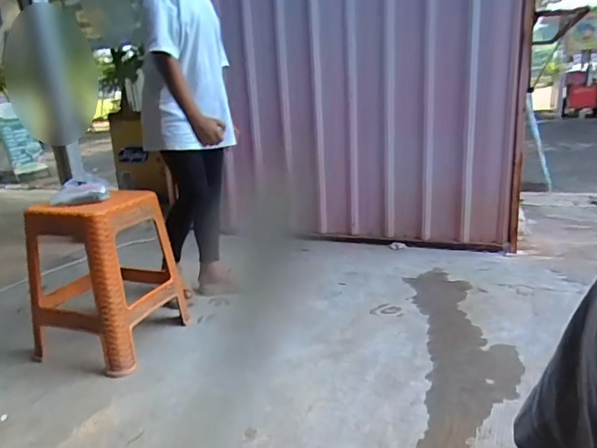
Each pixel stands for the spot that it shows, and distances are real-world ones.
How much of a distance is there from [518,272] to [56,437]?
1604 millimetres

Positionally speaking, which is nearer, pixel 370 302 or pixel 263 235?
pixel 370 302

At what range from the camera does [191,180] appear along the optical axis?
1794mm

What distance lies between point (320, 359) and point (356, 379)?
11.9cm

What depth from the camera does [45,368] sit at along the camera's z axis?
1.270 metres

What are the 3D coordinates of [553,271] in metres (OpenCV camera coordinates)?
(0.989, 0.183, 1.767)

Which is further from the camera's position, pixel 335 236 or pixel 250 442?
pixel 335 236

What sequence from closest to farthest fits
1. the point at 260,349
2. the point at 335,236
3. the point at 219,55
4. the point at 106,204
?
the point at 106,204, the point at 260,349, the point at 219,55, the point at 335,236

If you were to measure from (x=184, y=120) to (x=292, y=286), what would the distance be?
2.214ft

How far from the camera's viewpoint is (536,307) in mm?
1456

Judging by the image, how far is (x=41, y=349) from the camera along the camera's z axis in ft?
4.341

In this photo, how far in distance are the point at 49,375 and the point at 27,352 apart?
166 millimetres

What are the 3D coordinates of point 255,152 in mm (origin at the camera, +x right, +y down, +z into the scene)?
(-249, -412, 2631)

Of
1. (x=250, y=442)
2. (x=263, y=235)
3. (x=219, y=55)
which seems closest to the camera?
(x=250, y=442)

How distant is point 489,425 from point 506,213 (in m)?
1.826

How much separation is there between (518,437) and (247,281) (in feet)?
5.008

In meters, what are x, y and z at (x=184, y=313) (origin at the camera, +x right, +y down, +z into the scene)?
(-0.385, 0.301, 1.537)

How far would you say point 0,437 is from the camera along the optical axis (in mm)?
1044

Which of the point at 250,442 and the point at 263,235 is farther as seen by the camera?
the point at 263,235

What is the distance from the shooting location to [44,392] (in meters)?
1.186

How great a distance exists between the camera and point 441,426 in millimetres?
1005

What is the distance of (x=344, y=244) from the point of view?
2224 mm

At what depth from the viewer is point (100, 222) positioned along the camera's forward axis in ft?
3.877
